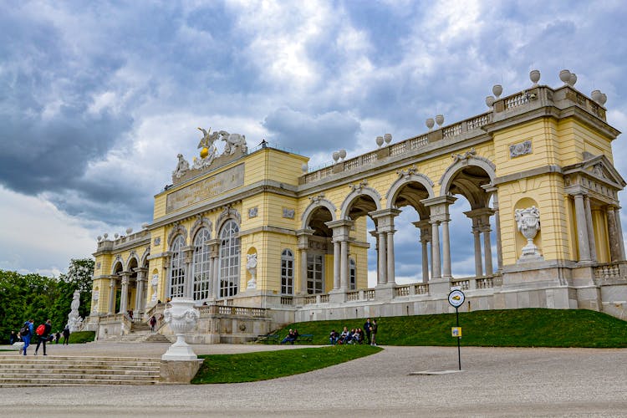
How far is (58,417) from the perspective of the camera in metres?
9.36

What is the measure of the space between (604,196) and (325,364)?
56.0 feet

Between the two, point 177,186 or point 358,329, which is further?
point 177,186

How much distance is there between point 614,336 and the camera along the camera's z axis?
1938 centimetres

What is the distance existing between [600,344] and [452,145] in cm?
1364

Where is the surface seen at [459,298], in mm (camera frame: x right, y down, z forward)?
(3949, 2433, 15570)

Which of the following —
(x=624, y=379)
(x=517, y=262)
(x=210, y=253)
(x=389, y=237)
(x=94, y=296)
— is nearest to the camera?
(x=624, y=379)

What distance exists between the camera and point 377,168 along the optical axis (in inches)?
1330

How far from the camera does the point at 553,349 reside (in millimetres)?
19031

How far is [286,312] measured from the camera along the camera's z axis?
36750 millimetres

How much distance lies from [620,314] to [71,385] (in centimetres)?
1982

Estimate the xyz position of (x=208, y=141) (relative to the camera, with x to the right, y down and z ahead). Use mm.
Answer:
(-8328, -5342, 45656)

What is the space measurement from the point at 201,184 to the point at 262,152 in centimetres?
801

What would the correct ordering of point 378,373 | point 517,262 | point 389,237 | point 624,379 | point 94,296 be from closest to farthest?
point 624,379 → point 378,373 → point 517,262 → point 389,237 → point 94,296

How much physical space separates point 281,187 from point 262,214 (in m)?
2.26

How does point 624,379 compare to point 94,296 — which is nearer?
point 624,379

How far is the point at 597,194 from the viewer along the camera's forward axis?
26422 mm

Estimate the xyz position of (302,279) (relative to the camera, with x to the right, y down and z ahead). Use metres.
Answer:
(-0.75, 4.69, 38.16)

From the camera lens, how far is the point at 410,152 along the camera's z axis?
105ft

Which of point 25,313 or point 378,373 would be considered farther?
point 25,313

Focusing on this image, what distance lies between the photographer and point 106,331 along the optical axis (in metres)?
42.6

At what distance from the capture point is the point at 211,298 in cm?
4072

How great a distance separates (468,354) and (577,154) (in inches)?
490
